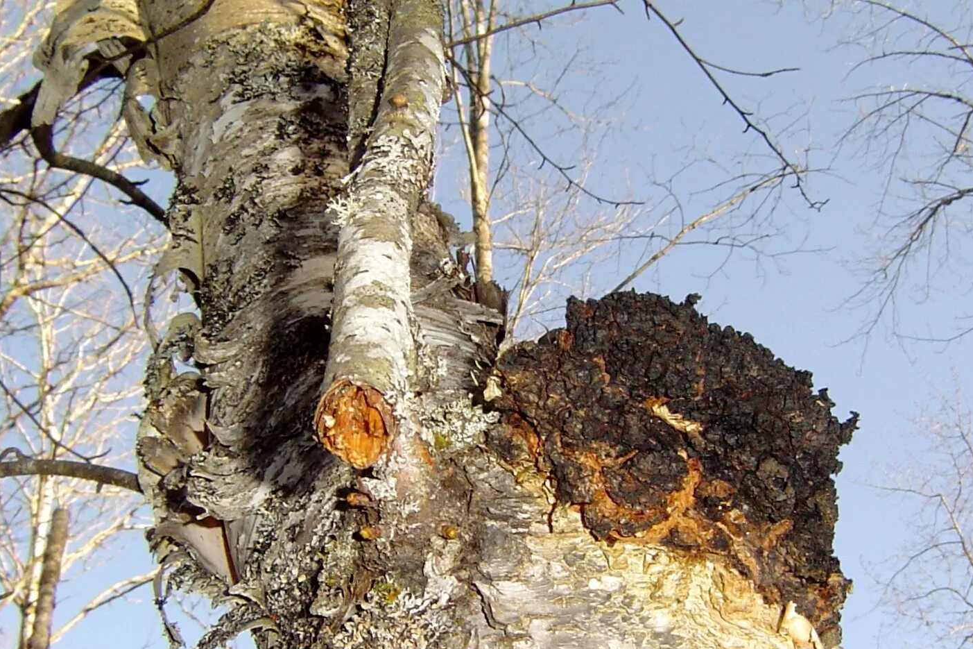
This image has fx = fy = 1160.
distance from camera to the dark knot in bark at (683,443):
80.0 cm
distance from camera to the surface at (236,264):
99.9 cm
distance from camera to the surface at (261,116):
108.4 cm
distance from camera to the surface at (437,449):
78.6 cm
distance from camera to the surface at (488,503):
78.0 cm
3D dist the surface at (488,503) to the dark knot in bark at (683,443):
14.1 cm
